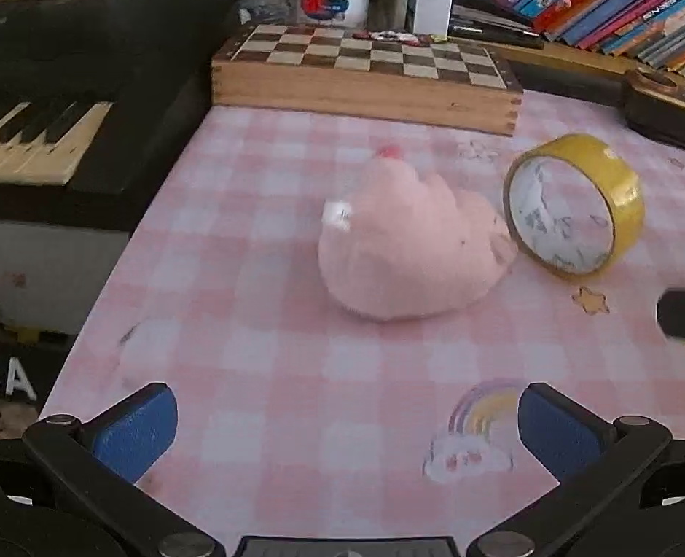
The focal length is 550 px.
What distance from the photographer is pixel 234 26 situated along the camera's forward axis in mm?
554

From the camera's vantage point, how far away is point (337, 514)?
8.35 inches

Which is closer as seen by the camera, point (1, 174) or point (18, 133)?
point (1, 174)

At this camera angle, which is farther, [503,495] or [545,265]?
[545,265]

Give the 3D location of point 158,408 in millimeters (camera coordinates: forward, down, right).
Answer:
(122, 31, -44)

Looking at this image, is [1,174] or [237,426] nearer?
[237,426]

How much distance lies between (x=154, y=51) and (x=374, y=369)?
0.39 meters

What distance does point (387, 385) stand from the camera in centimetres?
26.5

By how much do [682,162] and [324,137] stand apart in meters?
0.39

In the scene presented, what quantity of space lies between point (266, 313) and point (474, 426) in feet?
0.41

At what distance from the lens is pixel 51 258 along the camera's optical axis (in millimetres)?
911

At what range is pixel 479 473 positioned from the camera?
9.05 inches

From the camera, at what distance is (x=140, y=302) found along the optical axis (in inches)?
11.53

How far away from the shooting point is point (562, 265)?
1.086 feet

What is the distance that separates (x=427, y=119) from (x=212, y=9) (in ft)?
0.90

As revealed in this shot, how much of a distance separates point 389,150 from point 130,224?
0.688 feet

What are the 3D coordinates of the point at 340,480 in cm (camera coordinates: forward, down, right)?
(22.4, 8.7, -0.1)

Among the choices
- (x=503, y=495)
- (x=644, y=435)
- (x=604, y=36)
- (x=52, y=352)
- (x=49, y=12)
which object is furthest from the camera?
(x=52, y=352)

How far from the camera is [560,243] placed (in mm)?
333

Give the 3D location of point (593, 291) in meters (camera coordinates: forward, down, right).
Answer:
(0.330, 0.009, 0.164)

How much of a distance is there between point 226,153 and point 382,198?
0.684 ft

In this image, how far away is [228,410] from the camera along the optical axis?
0.25 meters

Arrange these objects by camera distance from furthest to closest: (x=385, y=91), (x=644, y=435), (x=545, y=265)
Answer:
(x=385, y=91), (x=545, y=265), (x=644, y=435)
